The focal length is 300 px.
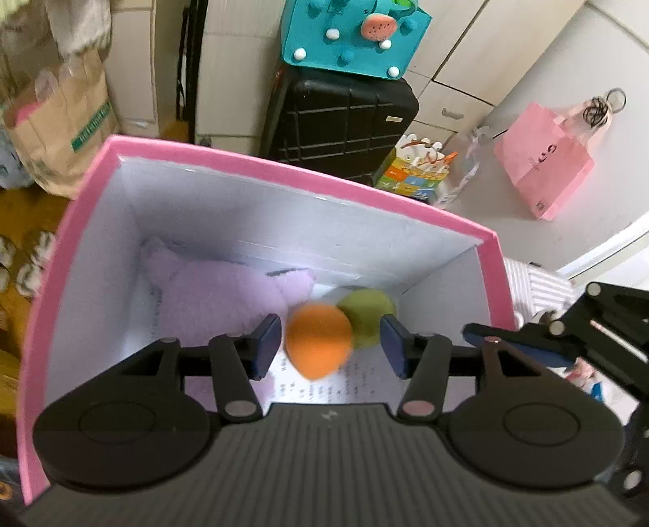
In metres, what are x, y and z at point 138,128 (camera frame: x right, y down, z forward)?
(-0.704, -0.452, 0.906)

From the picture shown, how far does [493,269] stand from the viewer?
0.499ft

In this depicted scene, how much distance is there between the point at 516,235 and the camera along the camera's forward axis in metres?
0.910

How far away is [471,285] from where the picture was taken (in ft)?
0.540

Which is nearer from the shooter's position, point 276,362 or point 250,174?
point 250,174

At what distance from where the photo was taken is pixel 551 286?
1.129 ft

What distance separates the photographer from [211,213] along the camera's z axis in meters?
0.144

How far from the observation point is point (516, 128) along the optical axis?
794 mm

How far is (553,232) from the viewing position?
756mm

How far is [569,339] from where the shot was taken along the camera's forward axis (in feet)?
0.305

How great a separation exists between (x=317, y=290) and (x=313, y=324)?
0.050 m

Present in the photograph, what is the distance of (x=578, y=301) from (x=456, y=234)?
77mm

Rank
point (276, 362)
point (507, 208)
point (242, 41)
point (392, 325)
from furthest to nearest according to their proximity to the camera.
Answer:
point (507, 208) > point (242, 41) > point (276, 362) > point (392, 325)

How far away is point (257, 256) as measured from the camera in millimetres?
182

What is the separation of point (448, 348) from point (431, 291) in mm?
113

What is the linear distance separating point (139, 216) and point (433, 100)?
3.414ft

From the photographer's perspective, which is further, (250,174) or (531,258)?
(531,258)

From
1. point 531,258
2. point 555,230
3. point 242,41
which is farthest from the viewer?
point 531,258

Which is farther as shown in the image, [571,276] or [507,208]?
[507,208]

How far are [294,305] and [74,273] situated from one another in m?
0.126

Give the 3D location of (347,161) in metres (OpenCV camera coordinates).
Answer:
(0.057, -0.244, 0.817)

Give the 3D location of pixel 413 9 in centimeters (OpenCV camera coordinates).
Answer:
(16.9, -47.0, 43.7)

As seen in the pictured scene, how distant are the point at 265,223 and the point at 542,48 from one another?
1.159m
